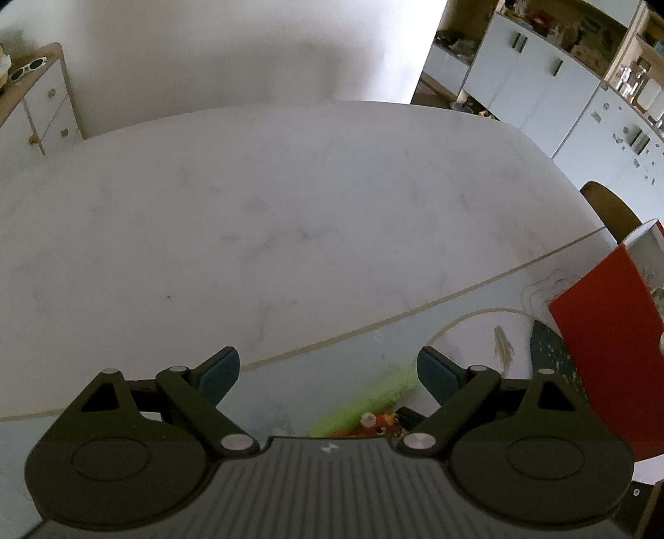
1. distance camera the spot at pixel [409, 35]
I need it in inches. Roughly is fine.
The spot at pixel [409, 35] sits about 29 inches away.
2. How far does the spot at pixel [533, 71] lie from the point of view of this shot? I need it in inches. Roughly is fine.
About 53 inches from the camera.
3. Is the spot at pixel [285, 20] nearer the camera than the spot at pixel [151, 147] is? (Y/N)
N
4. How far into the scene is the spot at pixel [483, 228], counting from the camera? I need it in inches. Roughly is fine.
I'd estimate 11 inches.
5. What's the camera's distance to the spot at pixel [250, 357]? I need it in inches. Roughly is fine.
7 inches from the camera.
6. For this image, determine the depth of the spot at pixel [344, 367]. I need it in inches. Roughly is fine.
I'd estimate 7 inches.
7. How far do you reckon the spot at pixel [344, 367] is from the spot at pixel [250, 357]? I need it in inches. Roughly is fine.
About 2 inches.
